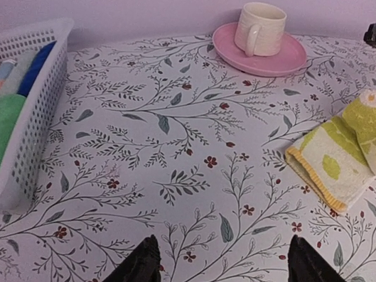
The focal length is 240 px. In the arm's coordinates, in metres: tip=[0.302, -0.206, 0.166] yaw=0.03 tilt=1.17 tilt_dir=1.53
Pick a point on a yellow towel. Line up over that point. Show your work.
Yellow towel: at (332, 162)
Going straight down, the gripper lands at: (201, 280)
Error right in the picture ≈ 0.180 m
Error up in the picture ≈ 0.152 m
Picture right, in the arm's axes = (cos(yaw), sin(yaw)) = (cos(0.03), sin(0.03)) = (1.000, 0.030)
Picture up, in the arm's axes = (-sin(yaw), cos(yaw)) = (-0.030, 1.000)
Move = error right × picture right + error up × picture up = 0.180 × (1.000, 0.030) + 0.152 × (-0.030, 1.000) = (0.175, 0.157) m
Goal = tip + move = (0.302, -0.206) + (0.175, 0.157) = (0.477, -0.049) m
Length of the move = √(0.175² + 0.157²) = 0.235 m
Already lined up (within 0.02 m)? 0.235 ≥ 0.02, so no
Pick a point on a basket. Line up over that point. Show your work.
Basket: at (48, 102)
Going straight down, the gripper lands at: (201, 280)
Error right in the picture ≈ -0.237 m
Error up in the picture ≈ 0.193 m
Picture right, in the arm's axes = (cos(yaw), sin(yaw)) = (cos(0.03), sin(0.03)) = (1.000, 0.030)
Picture up, in the arm's axes = (-sin(yaw), cos(yaw)) = (-0.030, 1.000)
Move = error right × picture right + error up × picture up = -0.237 × (1.000, 0.030) + 0.193 × (-0.030, 1.000) = (-0.243, 0.186) m
Goal = tip + move = (0.302, -0.206) + (-0.243, 0.186) = (0.059, -0.020) m
Length of the move = √((-0.243)² + 0.186²) = 0.306 m
Already lined up (within 0.02 m)? 0.306 ≥ 0.02, so no
